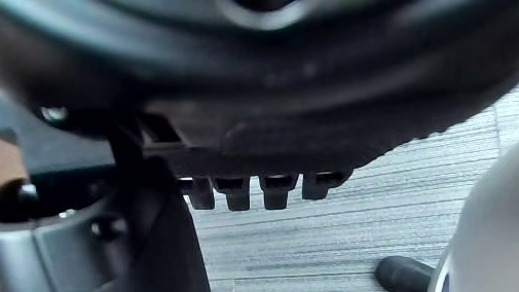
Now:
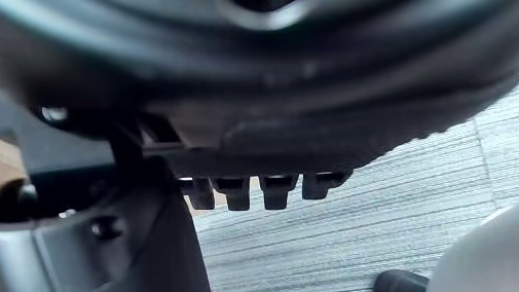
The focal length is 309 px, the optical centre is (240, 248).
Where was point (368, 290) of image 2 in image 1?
[369, 274]
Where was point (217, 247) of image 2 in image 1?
[219, 219]
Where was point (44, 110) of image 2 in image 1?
on the gripper
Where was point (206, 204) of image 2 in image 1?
on the gripper
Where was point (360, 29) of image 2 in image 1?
on the gripper
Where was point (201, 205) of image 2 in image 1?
on the gripper
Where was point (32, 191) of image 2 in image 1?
on the gripper
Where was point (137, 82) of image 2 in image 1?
on the gripper
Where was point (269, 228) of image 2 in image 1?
hidden
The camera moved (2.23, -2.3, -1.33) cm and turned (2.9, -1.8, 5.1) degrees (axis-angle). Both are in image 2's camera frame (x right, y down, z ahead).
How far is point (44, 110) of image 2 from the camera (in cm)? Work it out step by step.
In image 1: it moves with the camera, so can't triangulate
Depth by eye: about 4.7 cm
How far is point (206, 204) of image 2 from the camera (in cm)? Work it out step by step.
In image 1: it moves with the camera, so can't triangulate
Depth by eye: about 11.2 cm
